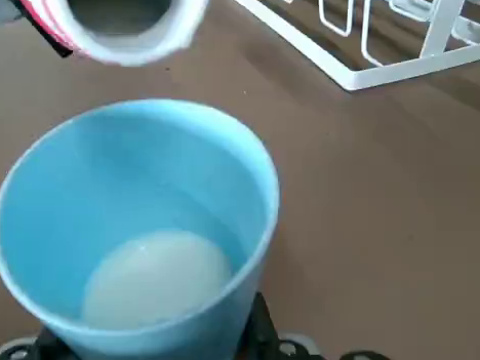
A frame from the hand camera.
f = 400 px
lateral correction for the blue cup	left
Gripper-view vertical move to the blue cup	up
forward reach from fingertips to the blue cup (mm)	6
